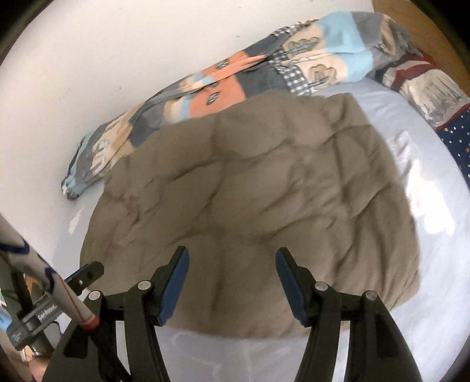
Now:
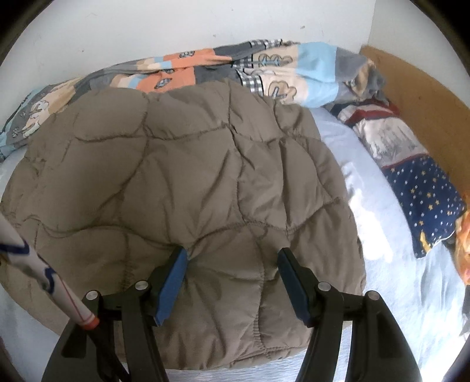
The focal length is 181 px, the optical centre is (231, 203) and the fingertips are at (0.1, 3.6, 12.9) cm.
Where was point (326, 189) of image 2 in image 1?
[379, 175]
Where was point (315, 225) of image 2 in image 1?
[372, 212]
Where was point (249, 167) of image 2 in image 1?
[311, 172]
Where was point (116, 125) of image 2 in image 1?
[192, 157]
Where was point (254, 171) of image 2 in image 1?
[315, 174]
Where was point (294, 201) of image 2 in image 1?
[352, 193]
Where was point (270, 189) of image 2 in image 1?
[330, 187]
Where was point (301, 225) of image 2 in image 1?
[360, 214]
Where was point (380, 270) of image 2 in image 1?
[441, 245]
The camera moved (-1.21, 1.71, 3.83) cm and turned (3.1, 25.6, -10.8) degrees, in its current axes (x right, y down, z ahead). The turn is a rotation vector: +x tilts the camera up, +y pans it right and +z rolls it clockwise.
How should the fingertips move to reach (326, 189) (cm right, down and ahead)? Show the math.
Same point in image 1: (379, 175)
Lens distortion: too large to triangulate
Depth by eye ≈ 16.1 cm
Right of the camera ≈ 9.3 cm
Down from the camera ≈ -1.4 cm
From the fingertips = (right, down, depth) − fingertips = (9.3, -1.4, 16.1) − (0.1, 3.6, 12.9) = (9.2, -5.0, 3.2) cm
Between the fingers? no
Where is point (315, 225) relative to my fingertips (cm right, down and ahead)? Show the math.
Same point in image 1: (372, 212)
Lens distortion: too large to triangulate
Depth by eye ≈ 14.2 cm
Right of the camera ≈ 7.1 cm
Down from the camera ≈ 1.9 cm
From the fingertips = (right, down, depth) − fingertips = (7.1, 1.9, 14.2) − (0.1, 3.6, 12.9) = (7.0, -1.7, 1.3) cm
Between the fingers? no
